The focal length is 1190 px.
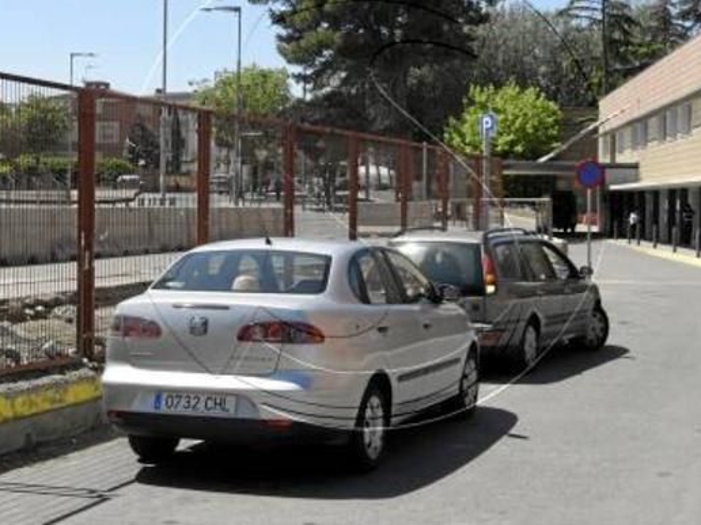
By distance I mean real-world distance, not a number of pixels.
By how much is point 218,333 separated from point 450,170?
659 inches

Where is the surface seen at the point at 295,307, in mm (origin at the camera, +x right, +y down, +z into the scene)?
(-339, 277, 7326)

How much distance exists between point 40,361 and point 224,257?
1.82 m

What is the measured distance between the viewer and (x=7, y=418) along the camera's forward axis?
805cm

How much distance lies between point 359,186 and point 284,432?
30.4 feet

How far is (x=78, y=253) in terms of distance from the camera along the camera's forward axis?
9399 mm

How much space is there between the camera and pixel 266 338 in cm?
726

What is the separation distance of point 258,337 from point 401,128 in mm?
60330

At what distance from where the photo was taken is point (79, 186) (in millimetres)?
9375

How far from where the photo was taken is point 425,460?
827 cm

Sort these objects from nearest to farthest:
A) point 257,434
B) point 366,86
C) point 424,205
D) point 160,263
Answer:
point 257,434, point 160,263, point 424,205, point 366,86

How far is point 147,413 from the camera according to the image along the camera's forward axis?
291 inches

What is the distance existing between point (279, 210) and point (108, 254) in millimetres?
3570

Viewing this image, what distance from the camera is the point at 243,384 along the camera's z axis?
724 centimetres

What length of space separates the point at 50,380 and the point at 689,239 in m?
43.1

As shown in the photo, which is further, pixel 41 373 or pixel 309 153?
pixel 309 153

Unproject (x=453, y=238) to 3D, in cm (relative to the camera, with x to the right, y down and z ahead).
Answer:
(111, -26, 1280)

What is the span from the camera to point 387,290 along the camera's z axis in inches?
331

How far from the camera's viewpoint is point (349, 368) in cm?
750

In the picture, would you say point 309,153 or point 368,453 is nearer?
point 368,453

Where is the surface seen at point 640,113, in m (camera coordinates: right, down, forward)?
(13.44, -6.93, 54.81)

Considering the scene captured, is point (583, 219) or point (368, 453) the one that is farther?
point (583, 219)

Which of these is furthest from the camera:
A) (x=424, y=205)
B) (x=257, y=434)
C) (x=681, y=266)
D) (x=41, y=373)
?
(x=681, y=266)
